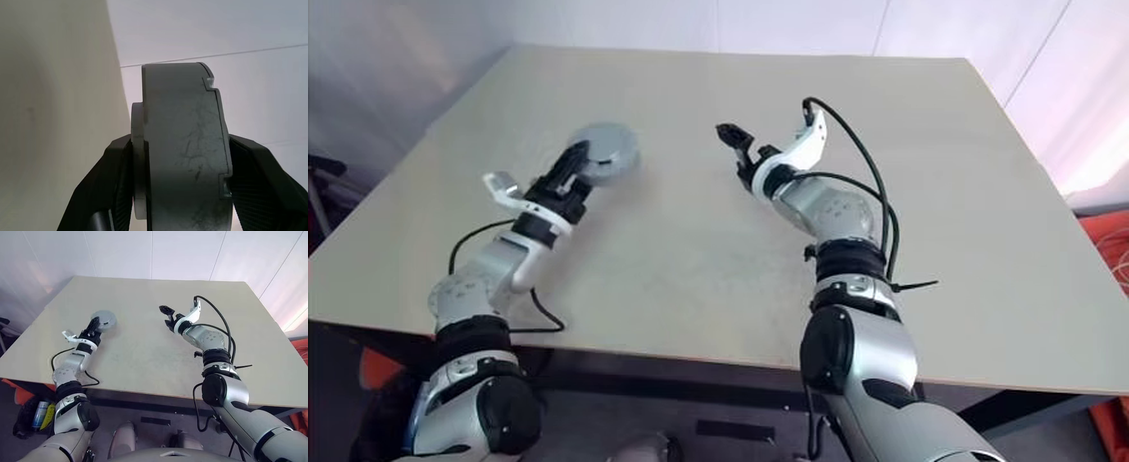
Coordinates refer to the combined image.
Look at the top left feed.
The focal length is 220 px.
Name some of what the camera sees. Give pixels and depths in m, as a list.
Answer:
- thinner disc (138, 160): 0.083 m

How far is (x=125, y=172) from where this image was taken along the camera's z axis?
0.243ft

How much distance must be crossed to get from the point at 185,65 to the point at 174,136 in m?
0.039

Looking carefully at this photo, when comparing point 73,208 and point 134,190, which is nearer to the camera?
point 73,208

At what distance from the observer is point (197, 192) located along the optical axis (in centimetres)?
7.2

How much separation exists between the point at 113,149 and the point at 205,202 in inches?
1.44

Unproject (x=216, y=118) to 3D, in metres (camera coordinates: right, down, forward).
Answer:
(0.023, 0.001, 0.080)

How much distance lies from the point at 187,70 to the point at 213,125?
0.030m

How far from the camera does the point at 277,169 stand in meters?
0.065

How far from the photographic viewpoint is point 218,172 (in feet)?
0.238

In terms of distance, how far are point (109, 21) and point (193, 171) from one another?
0.640m

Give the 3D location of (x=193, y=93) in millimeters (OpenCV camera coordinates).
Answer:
(16, -9, 86)

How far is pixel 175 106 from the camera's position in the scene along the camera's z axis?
0.083m

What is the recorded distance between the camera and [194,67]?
9.7 cm

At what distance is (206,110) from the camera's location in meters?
0.082

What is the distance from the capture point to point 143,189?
0.081m
